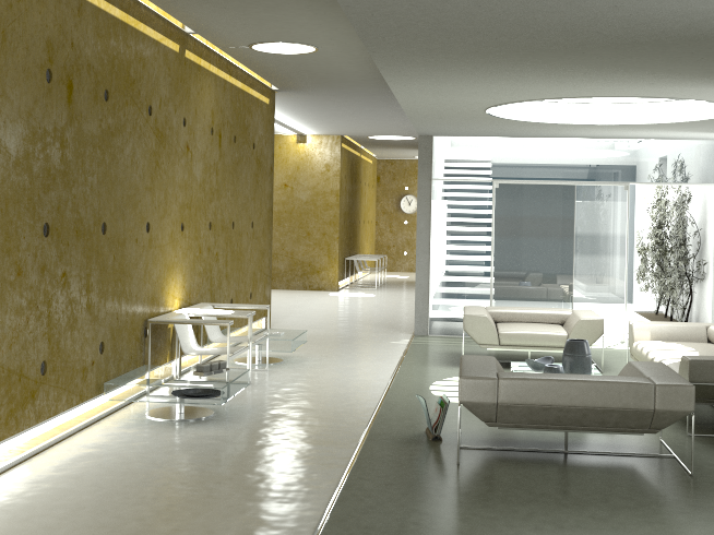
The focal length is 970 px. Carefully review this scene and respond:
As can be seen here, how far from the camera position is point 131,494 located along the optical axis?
5.50 meters

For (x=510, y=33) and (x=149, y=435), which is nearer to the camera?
(x=510, y=33)

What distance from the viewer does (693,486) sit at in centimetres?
586

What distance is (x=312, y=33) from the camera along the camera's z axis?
905 cm

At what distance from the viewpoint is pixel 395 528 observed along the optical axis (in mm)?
4971

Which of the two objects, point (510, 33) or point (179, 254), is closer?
point (510, 33)

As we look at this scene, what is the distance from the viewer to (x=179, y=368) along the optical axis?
8.04 m

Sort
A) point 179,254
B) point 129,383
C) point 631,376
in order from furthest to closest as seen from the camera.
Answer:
1. point 179,254
2. point 129,383
3. point 631,376

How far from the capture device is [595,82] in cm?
768

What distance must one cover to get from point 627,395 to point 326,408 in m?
2.74

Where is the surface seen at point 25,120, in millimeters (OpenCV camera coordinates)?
(-2042, -906, 5971)

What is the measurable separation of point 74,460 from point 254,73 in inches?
275

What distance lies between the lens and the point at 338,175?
800 inches

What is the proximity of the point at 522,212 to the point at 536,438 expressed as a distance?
6.17 metres

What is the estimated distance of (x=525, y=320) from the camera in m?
11.0

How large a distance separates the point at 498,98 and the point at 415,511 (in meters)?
4.72

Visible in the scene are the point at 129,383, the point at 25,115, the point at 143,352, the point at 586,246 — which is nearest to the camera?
the point at 25,115

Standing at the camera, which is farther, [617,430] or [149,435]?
[149,435]

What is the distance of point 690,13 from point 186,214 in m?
5.59

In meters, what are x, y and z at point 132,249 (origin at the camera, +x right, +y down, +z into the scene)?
(-1.83, -0.15, 7.95)

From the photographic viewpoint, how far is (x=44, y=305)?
20.8 ft

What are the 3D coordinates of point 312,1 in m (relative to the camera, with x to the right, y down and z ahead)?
(-0.36, -2.13, 7.70)

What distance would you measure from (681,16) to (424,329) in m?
8.30
